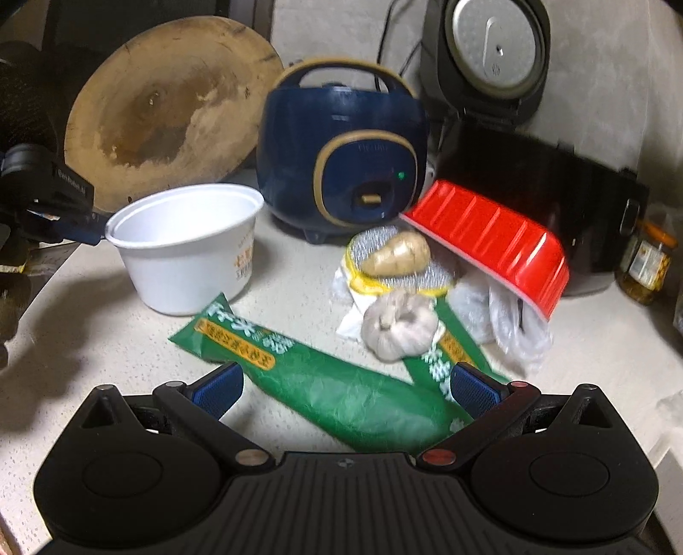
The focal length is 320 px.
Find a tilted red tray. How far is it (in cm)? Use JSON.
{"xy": [487, 243], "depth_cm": 22.7}
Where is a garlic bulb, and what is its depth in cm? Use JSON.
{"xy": [399, 327], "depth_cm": 20.5}
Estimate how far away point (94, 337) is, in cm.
20.8
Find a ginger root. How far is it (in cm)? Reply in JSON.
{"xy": [397, 254], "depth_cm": 25.3}
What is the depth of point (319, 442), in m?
0.17
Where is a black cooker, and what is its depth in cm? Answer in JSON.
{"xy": [534, 171], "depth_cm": 27.4}
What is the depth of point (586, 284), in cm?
30.4
